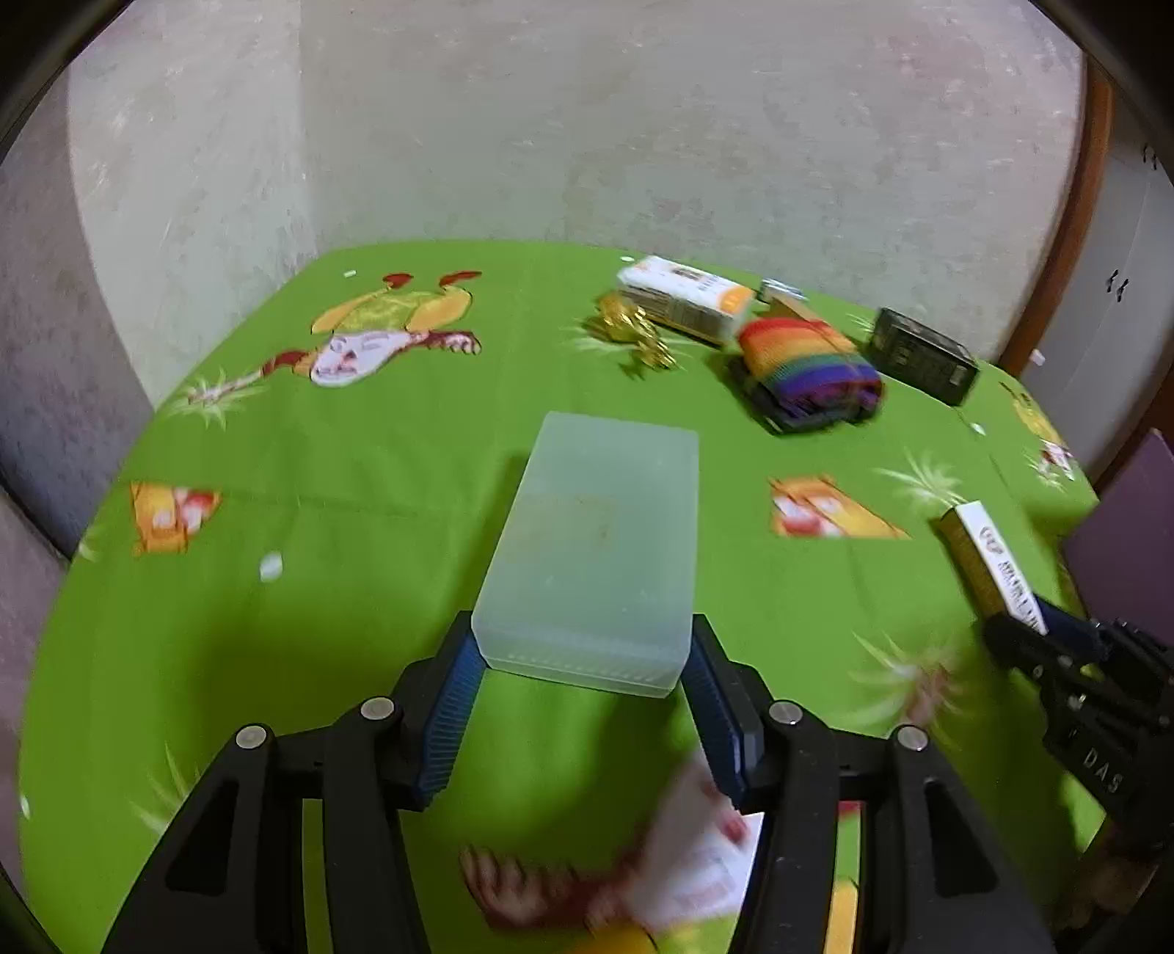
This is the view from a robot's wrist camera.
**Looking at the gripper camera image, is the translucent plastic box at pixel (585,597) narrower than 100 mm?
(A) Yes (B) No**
(A)

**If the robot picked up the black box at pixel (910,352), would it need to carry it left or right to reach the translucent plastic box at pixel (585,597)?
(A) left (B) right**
(A)

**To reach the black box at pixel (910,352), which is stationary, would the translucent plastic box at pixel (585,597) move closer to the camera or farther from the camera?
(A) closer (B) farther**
(B)

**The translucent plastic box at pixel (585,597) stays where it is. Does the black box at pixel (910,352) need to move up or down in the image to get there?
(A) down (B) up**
(A)

